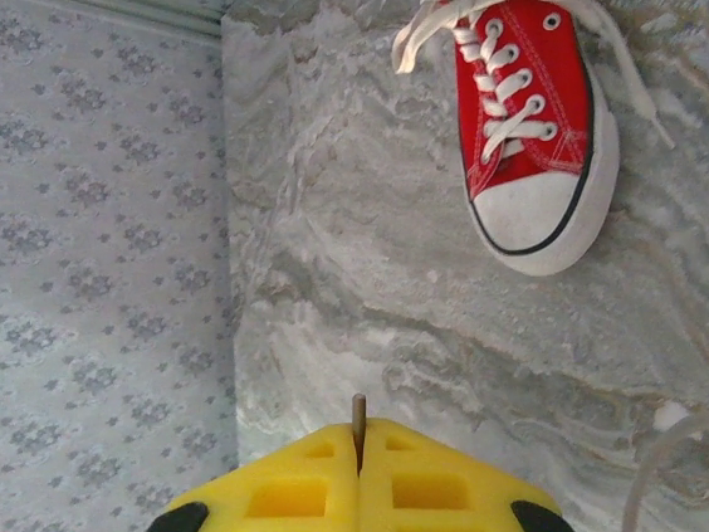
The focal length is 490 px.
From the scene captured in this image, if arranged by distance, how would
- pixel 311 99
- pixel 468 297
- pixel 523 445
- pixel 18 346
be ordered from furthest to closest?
pixel 18 346 > pixel 311 99 > pixel 468 297 > pixel 523 445

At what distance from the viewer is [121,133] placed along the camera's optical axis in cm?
62.7

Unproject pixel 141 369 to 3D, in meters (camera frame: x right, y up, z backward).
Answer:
(-0.279, -0.135, -0.642)

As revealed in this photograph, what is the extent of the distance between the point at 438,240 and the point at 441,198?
0.03 metres

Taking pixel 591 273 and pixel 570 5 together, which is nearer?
pixel 570 5

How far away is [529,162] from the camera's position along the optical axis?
0.868 feet

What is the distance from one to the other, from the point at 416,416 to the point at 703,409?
20.5 cm

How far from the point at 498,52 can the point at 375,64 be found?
176mm

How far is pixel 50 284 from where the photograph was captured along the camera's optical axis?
0.58 meters

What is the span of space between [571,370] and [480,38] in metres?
0.20

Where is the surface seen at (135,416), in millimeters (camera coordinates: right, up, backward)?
(-285, -196, -636)

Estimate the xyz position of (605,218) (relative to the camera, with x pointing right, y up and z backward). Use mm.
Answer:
(133, 25, -258)

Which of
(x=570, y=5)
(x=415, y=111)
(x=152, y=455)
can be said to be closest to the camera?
(x=570, y=5)

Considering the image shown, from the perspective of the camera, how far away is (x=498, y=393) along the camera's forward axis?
1.104 feet

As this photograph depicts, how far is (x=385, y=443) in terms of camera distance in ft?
0.27

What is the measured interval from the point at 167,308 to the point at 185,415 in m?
0.15

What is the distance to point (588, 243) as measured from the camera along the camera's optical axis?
259 millimetres

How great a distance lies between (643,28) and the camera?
0.26 m

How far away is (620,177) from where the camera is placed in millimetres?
268

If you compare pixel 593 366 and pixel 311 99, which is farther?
pixel 311 99

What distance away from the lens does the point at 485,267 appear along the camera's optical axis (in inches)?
13.38

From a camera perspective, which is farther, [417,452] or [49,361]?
[49,361]

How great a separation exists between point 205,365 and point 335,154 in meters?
0.39
